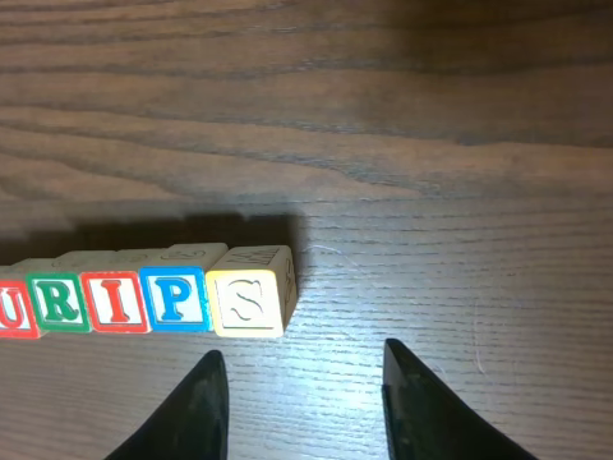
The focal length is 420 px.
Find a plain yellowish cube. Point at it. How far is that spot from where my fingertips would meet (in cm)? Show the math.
Where the fingertips would meet: pixel (291, 380), depth ≈ 9.5 cm
Plain yellowish cube: pixel (252, 276), depth ≈ 16.4 cm
Ahead = object depth - fingertip depth = 16.4 - 9.5 = 6.9 cm
Right of the fingertips ≈ -1.6 cm
Down from the fingertips ≈ -1.6 cm
Straight-line distance = √(ahead² + right² + down²) = √(6.9² + (-1.6)² + (-1.6)²) = 7.3 cm
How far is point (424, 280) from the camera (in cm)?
18.1
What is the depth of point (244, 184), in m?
0.186
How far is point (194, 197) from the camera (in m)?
0.193
